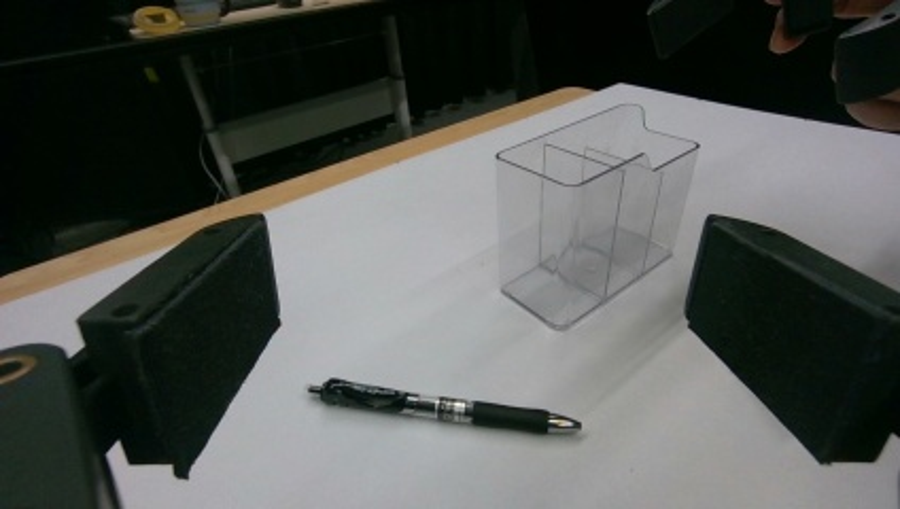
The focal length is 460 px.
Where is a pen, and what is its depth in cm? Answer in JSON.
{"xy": [342, 393], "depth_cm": 25.4}
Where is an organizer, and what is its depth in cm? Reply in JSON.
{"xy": [567, 266], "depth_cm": 26.2}
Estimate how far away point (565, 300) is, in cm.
27.8
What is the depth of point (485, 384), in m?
0.263
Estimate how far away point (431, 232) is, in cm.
40.2
